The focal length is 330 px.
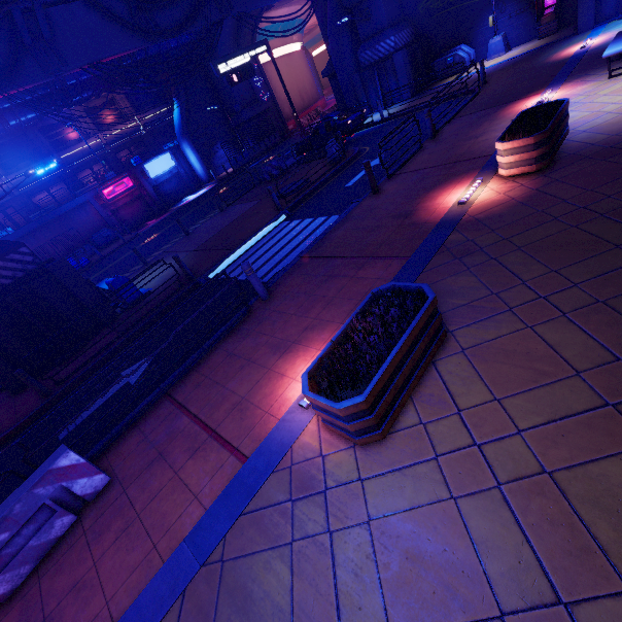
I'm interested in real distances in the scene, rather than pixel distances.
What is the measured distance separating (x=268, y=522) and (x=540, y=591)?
8.63 ft

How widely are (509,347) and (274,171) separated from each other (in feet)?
65.6

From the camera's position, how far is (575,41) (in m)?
15.2

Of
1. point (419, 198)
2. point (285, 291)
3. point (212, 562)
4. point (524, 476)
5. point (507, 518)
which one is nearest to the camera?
point (507, 518)

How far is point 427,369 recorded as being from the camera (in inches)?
180

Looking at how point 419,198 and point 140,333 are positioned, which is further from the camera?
point 140,333

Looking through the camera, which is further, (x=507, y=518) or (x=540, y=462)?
(x=540, y=462)

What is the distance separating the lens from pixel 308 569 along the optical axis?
328cm

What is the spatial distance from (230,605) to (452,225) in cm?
738

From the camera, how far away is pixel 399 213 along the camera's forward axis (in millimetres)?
8950

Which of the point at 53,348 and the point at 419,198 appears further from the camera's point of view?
the point at 53,348

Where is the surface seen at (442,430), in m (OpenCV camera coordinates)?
(1.51, 1.39, 3.81)

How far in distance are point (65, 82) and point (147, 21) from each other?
47.7 feet

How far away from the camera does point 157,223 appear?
30.2 metres

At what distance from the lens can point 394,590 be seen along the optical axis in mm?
2875

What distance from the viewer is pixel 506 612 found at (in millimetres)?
2503

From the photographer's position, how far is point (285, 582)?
328 cm

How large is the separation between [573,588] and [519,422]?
4.62ft

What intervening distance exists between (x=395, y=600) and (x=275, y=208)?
1445 cm

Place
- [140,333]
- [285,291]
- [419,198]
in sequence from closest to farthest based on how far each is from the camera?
[285,291] < [419,198] < [140,333]

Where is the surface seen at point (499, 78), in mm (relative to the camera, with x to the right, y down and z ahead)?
(9019, -11088, 15925)

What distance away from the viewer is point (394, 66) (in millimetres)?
21747

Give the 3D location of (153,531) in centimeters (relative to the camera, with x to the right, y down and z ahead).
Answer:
(-212, 298, 440)
